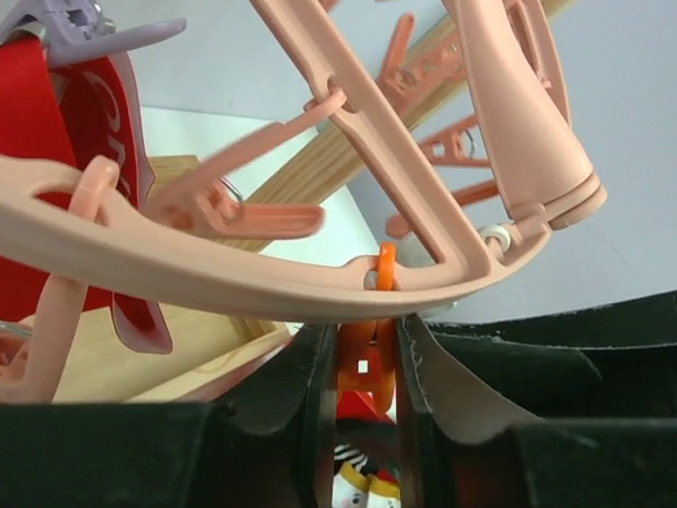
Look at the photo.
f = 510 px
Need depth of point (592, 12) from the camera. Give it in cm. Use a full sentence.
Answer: Relative to the camera, point (592, 12) sits at a depth of 65.4 cm.
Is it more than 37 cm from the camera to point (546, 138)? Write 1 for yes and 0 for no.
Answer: 0
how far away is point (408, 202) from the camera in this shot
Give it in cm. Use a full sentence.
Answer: In camera coordinates, point (408, 202) has a depth of 13.3 cm.
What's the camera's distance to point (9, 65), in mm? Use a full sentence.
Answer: Along the camera's viewing axis, point (9, 65) is 144 mm out.
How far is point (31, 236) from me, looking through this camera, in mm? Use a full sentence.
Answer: Point (31, 236) lies at roughly 80 mm from the camera.
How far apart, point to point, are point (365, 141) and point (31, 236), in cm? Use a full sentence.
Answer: From point (365, 141) to point (31, 236) it is 7.7 cm.
